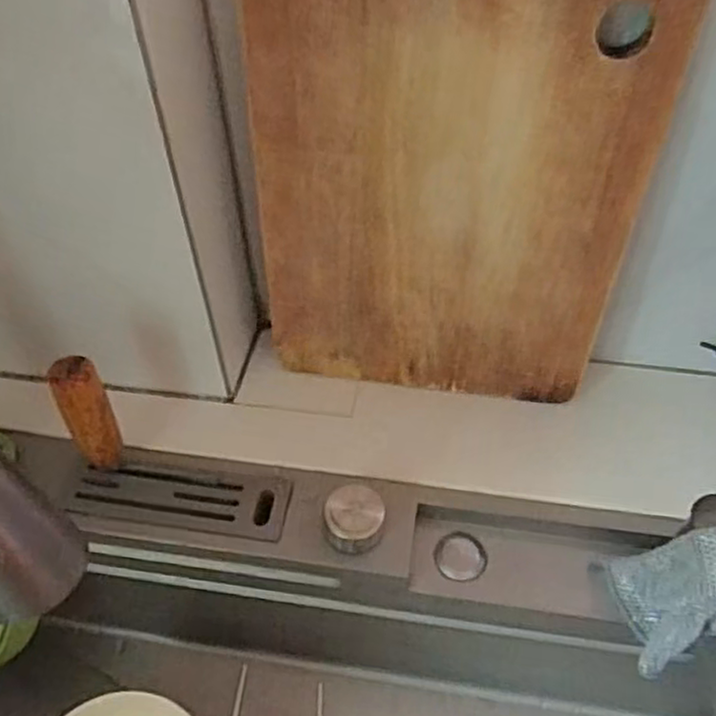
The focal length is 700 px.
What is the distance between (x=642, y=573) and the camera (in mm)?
492

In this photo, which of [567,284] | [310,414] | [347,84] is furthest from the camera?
[310,414]

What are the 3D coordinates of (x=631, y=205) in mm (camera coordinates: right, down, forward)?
(172, -95, 444)

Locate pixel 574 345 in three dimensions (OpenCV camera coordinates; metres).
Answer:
(0.163, -0.009, 0.527)

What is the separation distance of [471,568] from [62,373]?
0.32 m

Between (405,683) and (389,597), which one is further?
(405,683)

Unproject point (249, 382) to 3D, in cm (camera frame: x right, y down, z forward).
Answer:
(-9.2, 2.1, 59.7)

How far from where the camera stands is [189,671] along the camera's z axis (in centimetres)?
62.9

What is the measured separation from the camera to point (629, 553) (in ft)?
1.67

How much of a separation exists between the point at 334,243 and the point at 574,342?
19.4 cm

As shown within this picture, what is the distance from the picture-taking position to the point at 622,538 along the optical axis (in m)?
0.51

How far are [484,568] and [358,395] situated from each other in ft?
0.56

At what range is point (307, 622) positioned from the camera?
646 mm

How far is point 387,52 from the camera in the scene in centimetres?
40.7

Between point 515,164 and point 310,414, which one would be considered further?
point 310,414

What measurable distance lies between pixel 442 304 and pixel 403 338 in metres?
0.05

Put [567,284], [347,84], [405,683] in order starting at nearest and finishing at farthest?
1. [347,84]
2. [567,284]
3. [405,683]

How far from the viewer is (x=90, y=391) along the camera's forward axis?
1.543ft

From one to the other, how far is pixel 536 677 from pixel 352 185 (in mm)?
461

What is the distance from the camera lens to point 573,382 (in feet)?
1.82

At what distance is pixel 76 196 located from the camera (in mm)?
480

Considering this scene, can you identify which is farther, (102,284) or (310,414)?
(310,414)

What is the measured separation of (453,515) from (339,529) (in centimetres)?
9.8
